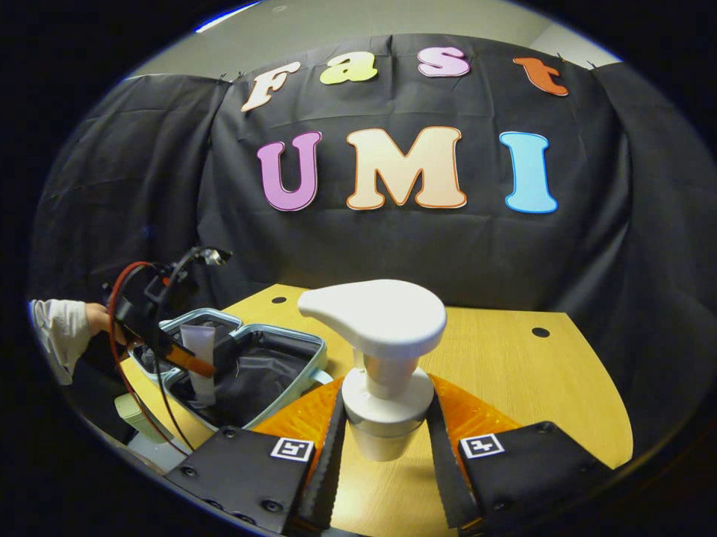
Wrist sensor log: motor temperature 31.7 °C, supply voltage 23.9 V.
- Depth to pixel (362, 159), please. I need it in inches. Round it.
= 28
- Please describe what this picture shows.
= A gripper holds a white pump dispenser above a wooden table, while a person's hand at the left holds another device beside an open case, with colourful letters on a black cloth in the background.
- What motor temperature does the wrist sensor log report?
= 31.7 °C.
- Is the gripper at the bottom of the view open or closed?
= Closed around an object.
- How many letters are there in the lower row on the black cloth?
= Three letters.
